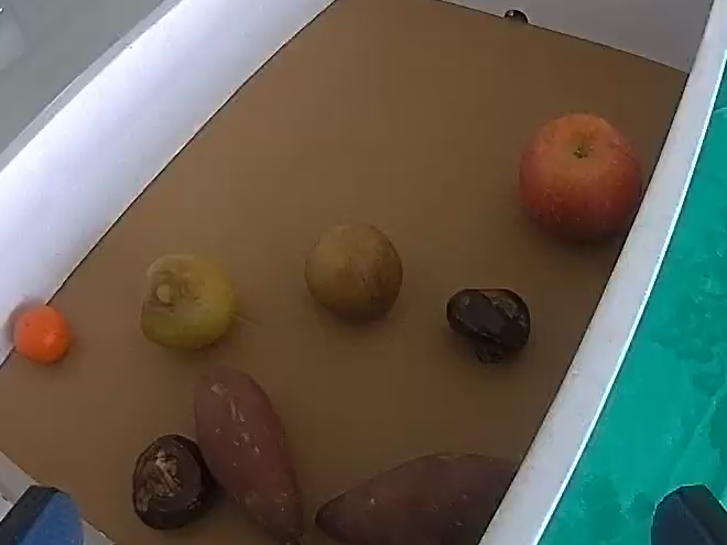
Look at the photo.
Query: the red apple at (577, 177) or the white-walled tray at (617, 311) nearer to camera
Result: The white-walled tray is closer.
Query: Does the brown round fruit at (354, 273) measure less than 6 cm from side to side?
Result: yes
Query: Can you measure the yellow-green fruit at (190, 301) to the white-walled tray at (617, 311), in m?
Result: Around 0.195 m.
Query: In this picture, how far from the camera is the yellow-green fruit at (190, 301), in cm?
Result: The camera is 31.8 cm from the yellow-green fruit at (190, 301).
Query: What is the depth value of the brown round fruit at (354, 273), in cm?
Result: That's 31.9 cm.
